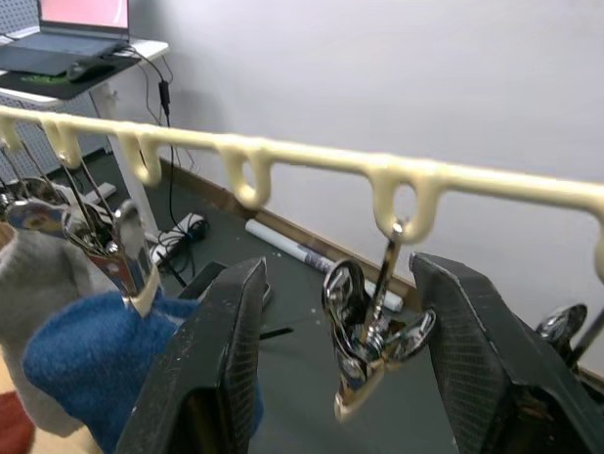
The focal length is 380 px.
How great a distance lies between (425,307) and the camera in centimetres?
9.4

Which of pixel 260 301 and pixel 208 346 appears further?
pixel 260 301

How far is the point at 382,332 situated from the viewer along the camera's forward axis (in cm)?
10.1

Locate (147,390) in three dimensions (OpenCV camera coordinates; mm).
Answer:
(-25, 26, 61)

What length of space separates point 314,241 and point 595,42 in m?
0.817

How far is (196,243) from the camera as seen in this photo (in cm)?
128.3

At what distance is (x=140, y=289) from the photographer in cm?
13.3

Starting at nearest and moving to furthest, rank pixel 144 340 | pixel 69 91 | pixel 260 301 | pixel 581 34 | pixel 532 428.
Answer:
pixel 532 428, pixel 260 301, pixel 144 340, pixel 581 34, pixel 69 91

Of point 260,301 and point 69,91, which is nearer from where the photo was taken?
point 260,301

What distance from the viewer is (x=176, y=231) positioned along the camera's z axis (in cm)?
128.2

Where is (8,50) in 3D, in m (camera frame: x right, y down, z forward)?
(-0.736, -0.442, 0.948)

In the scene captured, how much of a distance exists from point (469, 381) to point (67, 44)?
1208 millimetres

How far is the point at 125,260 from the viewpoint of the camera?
0.124m

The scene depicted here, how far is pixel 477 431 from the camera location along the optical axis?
0.067m

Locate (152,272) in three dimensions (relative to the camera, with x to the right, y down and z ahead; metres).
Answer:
(-0.054, 0.016, 0.137)

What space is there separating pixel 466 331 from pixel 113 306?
0.125 metres

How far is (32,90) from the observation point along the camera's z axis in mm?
815

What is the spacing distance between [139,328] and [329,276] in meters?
0.078

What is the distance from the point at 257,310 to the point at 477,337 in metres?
0.046

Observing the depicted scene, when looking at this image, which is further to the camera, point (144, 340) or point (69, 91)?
point (69, 91)

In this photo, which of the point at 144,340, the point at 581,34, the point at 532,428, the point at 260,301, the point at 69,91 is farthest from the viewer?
the point at 69,91

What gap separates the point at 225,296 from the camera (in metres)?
0.078

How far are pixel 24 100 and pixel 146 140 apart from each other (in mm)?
880
